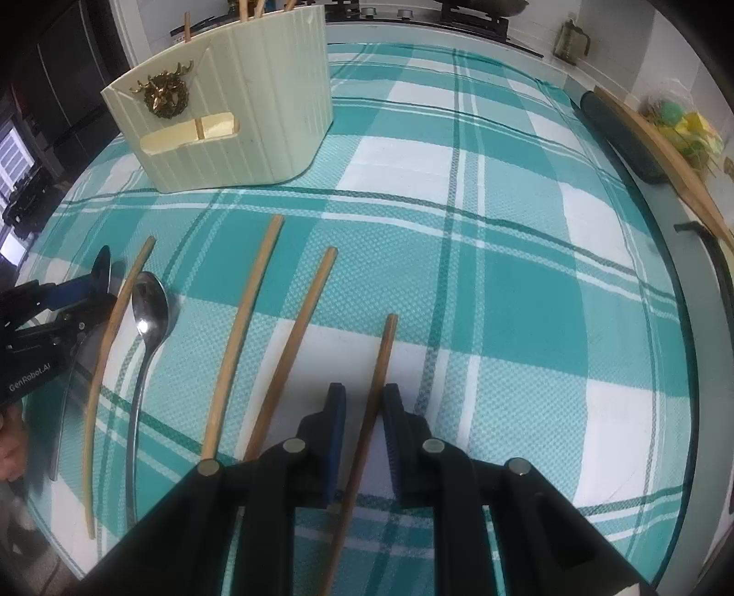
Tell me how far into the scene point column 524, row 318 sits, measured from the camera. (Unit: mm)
Approximately 137mm

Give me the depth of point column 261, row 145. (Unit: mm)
Approximately 149mm

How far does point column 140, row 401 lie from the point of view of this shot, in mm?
Approximately 120mm

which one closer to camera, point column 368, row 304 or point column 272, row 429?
Point column 272, row 429

